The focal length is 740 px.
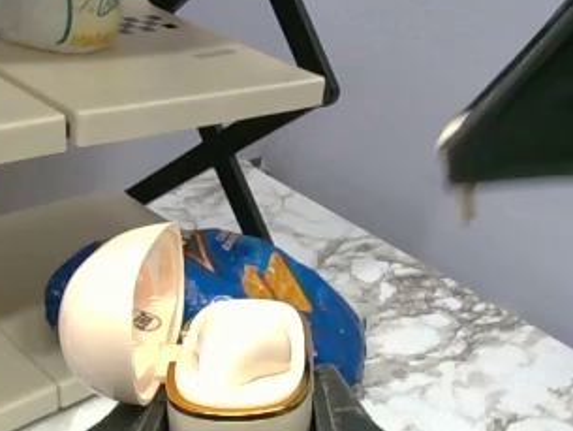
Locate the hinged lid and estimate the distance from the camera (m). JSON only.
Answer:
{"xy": [121, 307], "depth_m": 0.101}

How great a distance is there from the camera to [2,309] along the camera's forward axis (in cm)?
59.1

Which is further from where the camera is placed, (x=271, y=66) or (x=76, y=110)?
(x=271, y=66)

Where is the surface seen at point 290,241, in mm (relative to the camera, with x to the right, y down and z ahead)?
(4, 31, 840)

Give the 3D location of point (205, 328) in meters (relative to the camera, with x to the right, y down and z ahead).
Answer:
(-0.013, 0.018, 0.113)

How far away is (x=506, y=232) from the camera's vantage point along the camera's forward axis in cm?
83.1

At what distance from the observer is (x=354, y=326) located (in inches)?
25.59

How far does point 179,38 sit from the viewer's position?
25.47 inches

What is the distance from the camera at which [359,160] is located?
3.096ft

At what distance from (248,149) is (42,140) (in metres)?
0.61

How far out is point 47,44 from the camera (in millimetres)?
547

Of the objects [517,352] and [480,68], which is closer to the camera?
[517,352]

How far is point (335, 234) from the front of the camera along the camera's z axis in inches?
34.70

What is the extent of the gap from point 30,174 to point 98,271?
67.5cm

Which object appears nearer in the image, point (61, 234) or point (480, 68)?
point (61, 234)

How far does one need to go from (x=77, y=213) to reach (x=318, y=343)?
0.31m

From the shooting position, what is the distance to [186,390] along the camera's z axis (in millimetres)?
105

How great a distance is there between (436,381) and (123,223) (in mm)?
349
